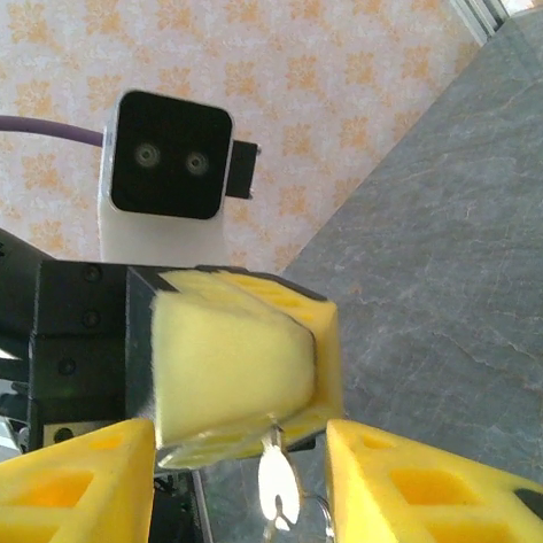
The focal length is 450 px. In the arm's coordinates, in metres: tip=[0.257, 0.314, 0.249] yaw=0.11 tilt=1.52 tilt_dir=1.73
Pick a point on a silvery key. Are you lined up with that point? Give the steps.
Silvery key: at (273, 485)
Going straight down, the gripper lands at: (241, 440)
Gap right in the picture ≈ -0.004 m
Gap up in the picture ≈ -0.001 m
Picture right, in the arm's axes = (cos(yaw), sin(yaw)) = (cos(0.11), sin(0.11)) = (0.994, 0.110)
Picture up, in the arm's axes = (-sin(yaw), cos(yaw)) = (-0.110, 0.994)
Move = gap right · picture right + gap up · picture up = -0.004 · (0.994, 0.110) + (-0.001) · (-0.110, 0.994) = (-0.004, -0.001) m
New position = tip + move = (0.257, 0.314) + (-0.004, -0.001) = (0.253, 0.313) m
Length of the move = √((-0.004)² + (-0.001)²) = 0.004 m
Lined up (within 0.02 m)? 0.004 < 0.02, so yes
